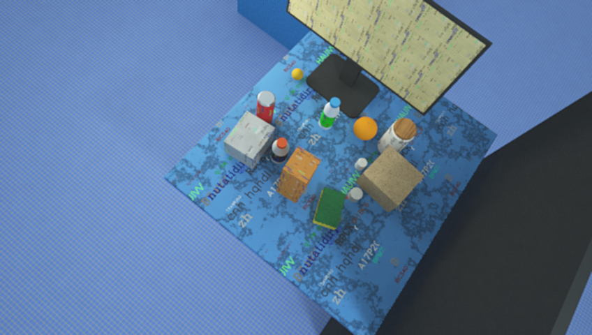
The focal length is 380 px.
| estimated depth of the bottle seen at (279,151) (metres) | 1.1 |
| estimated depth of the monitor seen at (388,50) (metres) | 1.1 |
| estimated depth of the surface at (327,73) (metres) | 1.3 |
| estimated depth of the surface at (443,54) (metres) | 0.9 |
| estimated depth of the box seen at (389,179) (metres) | 1.1 |
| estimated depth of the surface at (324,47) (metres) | 1.4 |
